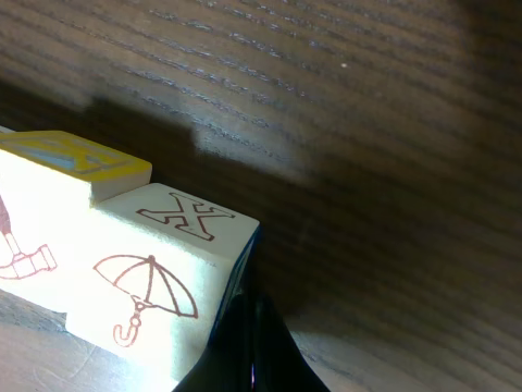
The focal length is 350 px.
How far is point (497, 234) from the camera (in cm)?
8.1
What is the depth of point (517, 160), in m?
0.08
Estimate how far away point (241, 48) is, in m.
0.08
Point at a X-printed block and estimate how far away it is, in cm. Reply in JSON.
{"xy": [159, 273], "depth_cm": 6.9}
